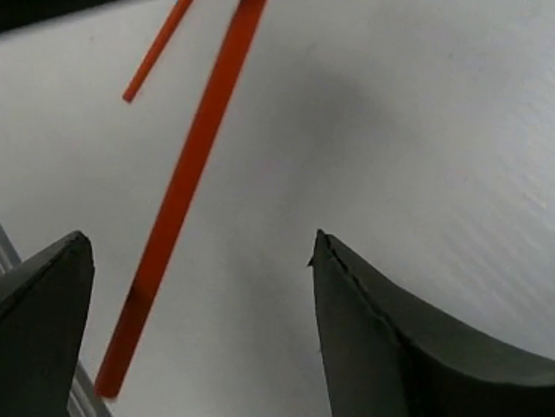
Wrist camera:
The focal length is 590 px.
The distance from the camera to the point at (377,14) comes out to 22.7 cm.
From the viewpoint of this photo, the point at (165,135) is 28.5 cm away.
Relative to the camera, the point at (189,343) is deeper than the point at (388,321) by 17.6 cm.
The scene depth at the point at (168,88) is 28.5 cm.
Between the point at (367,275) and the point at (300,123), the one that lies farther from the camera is the point at (300,123).
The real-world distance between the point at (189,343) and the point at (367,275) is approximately 17.1 cm.
